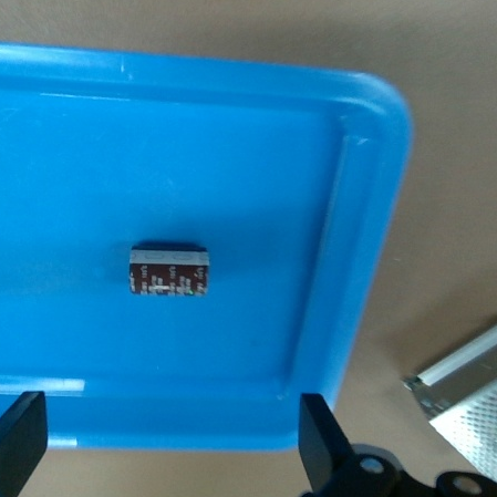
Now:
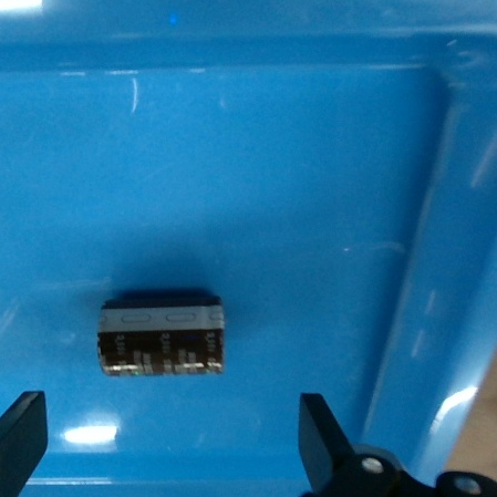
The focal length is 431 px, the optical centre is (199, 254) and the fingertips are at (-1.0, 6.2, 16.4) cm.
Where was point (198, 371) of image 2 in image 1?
[190, 292]
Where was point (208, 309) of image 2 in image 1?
[199, 253]
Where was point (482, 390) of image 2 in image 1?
[365, 331]
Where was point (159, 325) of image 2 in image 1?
[169, 261]
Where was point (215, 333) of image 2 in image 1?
[203, 268]
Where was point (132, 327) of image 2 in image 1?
[152, 261]
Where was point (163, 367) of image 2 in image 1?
[169, 288]
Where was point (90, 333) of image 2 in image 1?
[122, 265]
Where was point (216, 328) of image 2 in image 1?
[204, 264]
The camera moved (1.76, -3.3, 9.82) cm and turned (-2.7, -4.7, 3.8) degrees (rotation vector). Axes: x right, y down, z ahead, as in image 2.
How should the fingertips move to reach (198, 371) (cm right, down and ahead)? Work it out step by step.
Same point in image 1: (190, 292)
Lens distortion: small
With the camera's turn undone = (190, 292) rotated by (2.7, 4.7, -3.8) degrees = (227, 271)
Shift in y = 271 − 371 = -100 px
Pixels from centre = 271 − 254 = 17 px
Depth = (focal length × move down − pixels from centre × move ahead) ÷ shift = (431 × (-3.3) − 17 × 9.82) ÷ (-100) = (-1422.3 − 166.94) ÷ (-100) = -1589.24 ÷ (-100) = 15.9 cm
Right of the camera = (x − centre x) × depth ÷ focal length = (198 − 199) × 15.9 ÷ 431 = 0.0 cm
Down from the camera = (y − centre y) × depth ÷ focal length = (371 − 254) × 15.9 ÷ 431 = 4.3 cm
From the fingertips = (right, down, depth) − fingertips = (0.0, 4.3, 15.9) − (-1.0, 6.2, 16.4) = (1.0, -1.9, -0.5) cm
Between the fingers? no
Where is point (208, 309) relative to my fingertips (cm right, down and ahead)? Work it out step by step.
Same point in image 1: (199, 253)
Lens distortion: small
With the camera's turn undone = (199, 253) rotated by (2.7, 4.7, -3.8) degrees = (234, 231)
Shift in y = 231 − 309 = -78 px
Pixels from centre = 231 − 254 = -23 px
Depth = (focal length × move down − pixels from centre × move ahead) ÷ shift = (431 × (-3.3) − (-23) × 9.82) ÷ (-78) = (-1422.3 − (-225.86)) ÷ (-78) = -1196.44 ÷ (-78) = 15.3 cm
Right of the camera = (x − centre x) × depth ÷ focal length = (208 − 199) × 15.3 ÷ 431 = 0.3 cm
Down from the camera = (y − centre y) × depth ÷ focal length = (309 − 254) × 15.3 ÷ 431 = 2.0 cm
From the fingertips = (right, down, depth) − fingertips = (0.3, 2.0, 15.3) − (-1.0, 6.2, 16.4) = (1.3, -4.2, -1.1) cm
Between the fingers? no
